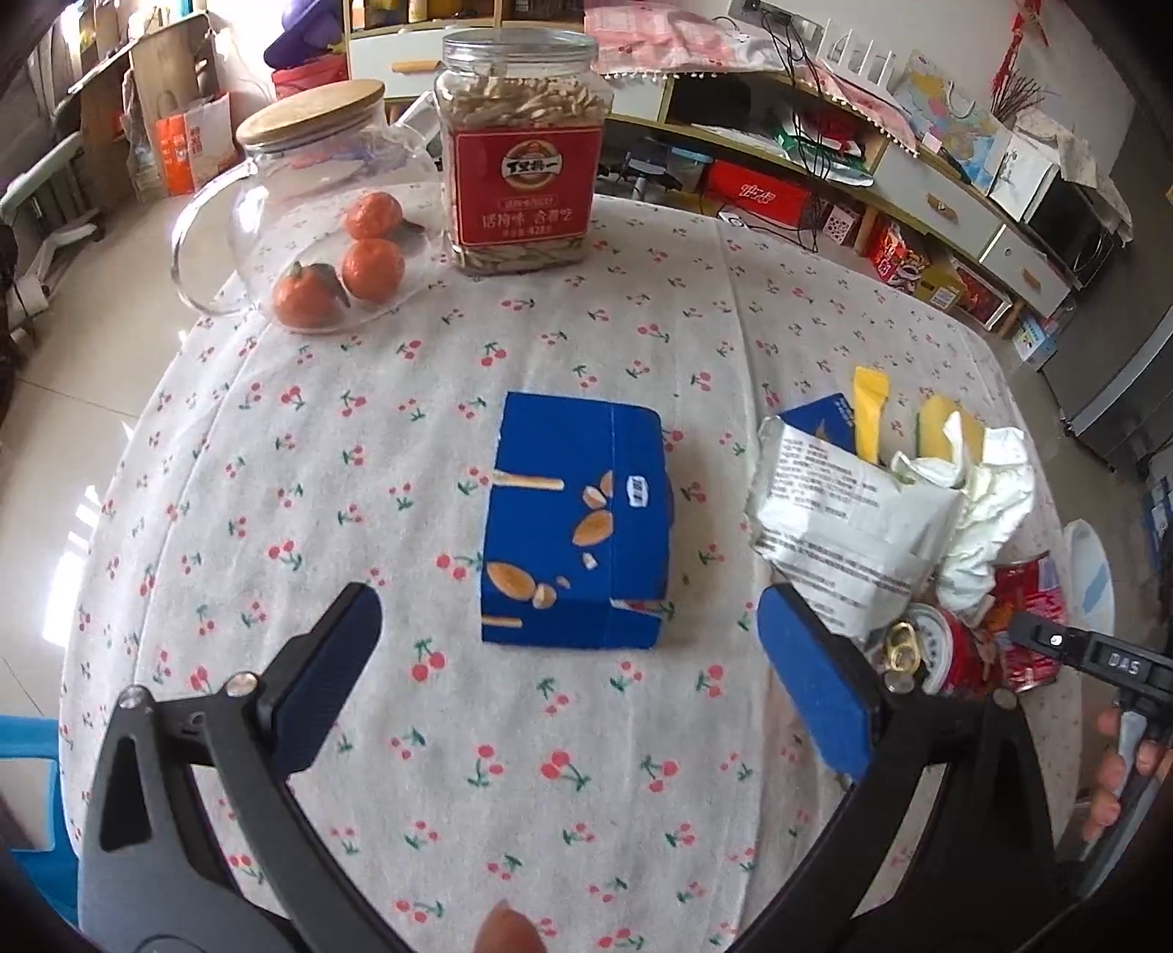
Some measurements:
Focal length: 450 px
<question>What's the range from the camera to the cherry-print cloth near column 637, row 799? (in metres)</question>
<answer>0.133 m</answer>
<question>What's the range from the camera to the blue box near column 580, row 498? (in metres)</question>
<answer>0.173 m</answer>
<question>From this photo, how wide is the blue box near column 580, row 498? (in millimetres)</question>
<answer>69 mm</answer>
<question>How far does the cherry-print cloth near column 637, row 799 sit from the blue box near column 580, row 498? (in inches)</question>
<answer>4.8 in</answer>
